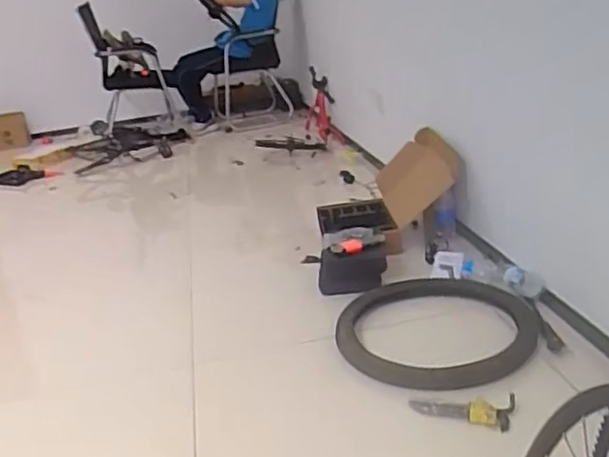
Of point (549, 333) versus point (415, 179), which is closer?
point (549, 333)

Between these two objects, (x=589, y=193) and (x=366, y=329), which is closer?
(x=366, y=329)

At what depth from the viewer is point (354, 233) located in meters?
1.94

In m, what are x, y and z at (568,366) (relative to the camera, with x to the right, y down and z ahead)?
(0.551, 0.288, 1.317)

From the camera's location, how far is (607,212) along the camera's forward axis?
238.2cm

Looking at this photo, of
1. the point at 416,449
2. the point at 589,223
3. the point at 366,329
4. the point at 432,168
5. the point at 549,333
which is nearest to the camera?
the point at 416,449

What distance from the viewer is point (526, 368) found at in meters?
1.36

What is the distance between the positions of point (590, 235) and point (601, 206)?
21.5 centimetres

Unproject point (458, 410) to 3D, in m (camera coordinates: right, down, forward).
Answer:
(0.315, 0.370, 1.285)

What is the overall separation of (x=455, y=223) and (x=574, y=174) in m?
0.64

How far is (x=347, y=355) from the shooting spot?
1516 mm

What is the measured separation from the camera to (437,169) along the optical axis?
7.144 feet

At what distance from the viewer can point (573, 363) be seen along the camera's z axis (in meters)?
1.32

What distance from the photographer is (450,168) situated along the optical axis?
212.5 cm

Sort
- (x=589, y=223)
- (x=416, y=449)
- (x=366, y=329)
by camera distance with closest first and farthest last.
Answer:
(x=416, y=449)
(x=366, y=329)
(x=589, y=223)

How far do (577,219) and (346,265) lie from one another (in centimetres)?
119.3

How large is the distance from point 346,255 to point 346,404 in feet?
1.77

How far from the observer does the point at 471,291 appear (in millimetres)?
1729

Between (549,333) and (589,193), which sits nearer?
(549,333)

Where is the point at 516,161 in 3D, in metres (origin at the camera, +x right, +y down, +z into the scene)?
(0.836, -0.264, 2.483)

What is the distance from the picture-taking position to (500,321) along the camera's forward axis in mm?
1557

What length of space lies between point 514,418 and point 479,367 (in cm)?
16.6

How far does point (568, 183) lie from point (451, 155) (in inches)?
24.38
